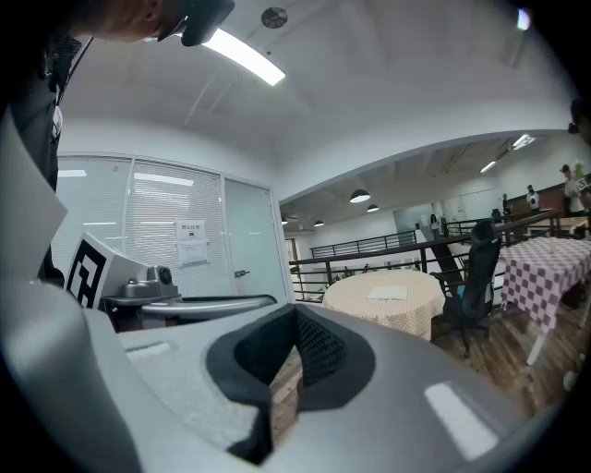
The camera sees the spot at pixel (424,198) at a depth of 559 cm.
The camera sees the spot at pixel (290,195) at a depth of 257 cm.
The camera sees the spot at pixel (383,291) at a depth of 98 cm.
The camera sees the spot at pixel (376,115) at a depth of 160 cm.
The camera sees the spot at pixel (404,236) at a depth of 658 cm.
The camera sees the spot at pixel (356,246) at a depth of 793 cm.
